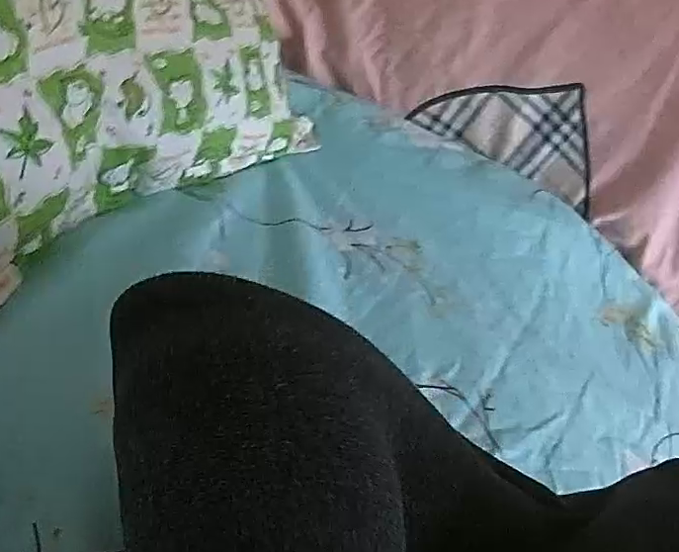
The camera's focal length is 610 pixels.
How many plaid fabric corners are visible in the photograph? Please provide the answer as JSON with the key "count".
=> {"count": 1}
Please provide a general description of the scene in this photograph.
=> The photograph shows a blue fabric surface with a faint floral pattern, with a green and white patterned cushion or pillow at the upper left. Pink fabric and a plaid corner with a dark border are visible at the upper right. A large black fabric-covered form, resembling a bent leg in dark trousers, occupies the lower part of the view.
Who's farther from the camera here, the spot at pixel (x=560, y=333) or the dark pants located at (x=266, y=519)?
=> The spot at pixel (x=560, y=333) lies farther out.
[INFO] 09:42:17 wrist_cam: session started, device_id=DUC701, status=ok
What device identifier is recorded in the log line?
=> DUC701
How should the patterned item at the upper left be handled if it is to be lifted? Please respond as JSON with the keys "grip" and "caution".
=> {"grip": "Grasp a broad fold of the fabric gently and lift slowly.", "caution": "The item appears soft and deformable, so avoid snagging the fabric or catching the sheet beneath it."}
